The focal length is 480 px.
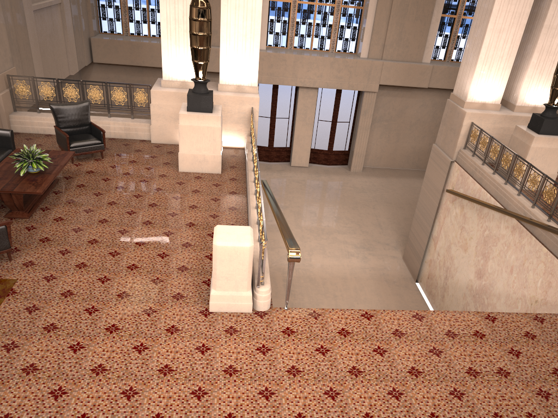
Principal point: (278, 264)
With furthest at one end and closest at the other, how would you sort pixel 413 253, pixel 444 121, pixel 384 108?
1. pixel 384 108
2. pixel 413 253
3. pixel 444 121

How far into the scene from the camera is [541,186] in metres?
7.11

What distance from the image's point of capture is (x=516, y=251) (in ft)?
24.5

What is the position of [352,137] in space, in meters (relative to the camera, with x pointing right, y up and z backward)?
(2.56, 4.40, -16.74)

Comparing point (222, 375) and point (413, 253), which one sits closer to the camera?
point (222, 375)

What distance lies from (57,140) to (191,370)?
5.60m

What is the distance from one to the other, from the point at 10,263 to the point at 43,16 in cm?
835

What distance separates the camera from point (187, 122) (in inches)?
298

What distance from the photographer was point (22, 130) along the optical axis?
886cm

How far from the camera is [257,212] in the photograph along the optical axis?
6208mm

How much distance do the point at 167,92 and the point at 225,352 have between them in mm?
5843

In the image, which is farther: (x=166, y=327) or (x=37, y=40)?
(x=37, y=40)

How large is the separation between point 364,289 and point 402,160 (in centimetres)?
828

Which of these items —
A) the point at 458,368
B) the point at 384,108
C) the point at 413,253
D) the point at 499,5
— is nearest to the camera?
the point at 458,368

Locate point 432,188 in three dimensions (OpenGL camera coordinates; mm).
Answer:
(3337, 1643, -10443)

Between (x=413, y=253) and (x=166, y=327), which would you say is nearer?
(x=166, y=327)

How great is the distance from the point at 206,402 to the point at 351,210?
10937mm

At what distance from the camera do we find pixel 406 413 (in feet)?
13.2

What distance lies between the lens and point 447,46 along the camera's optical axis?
619 inches

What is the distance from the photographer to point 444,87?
50.9 feet

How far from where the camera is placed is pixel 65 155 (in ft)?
23.0

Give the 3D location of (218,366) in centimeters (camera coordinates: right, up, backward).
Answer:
(-54, -92, -432)

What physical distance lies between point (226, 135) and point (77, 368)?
19.6ft
